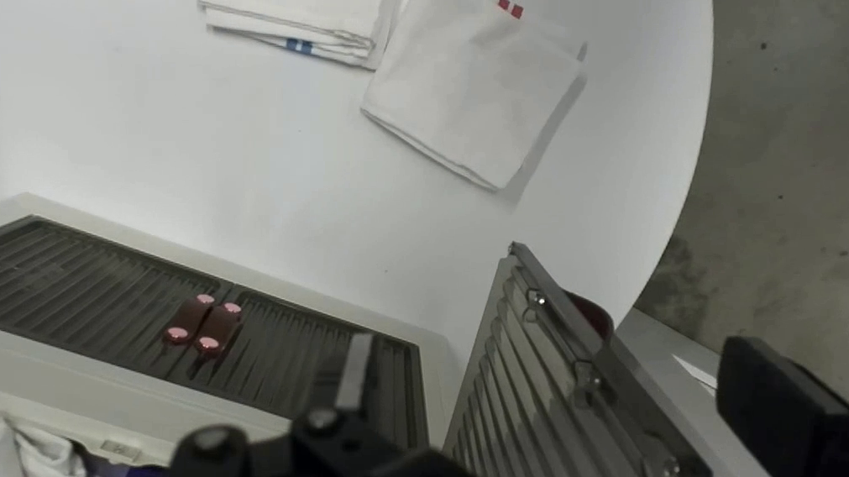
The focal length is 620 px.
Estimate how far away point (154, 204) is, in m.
0.63
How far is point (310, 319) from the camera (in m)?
0.62
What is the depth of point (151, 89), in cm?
59.4
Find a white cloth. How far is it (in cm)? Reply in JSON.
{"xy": [477, 76], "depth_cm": 58.6}
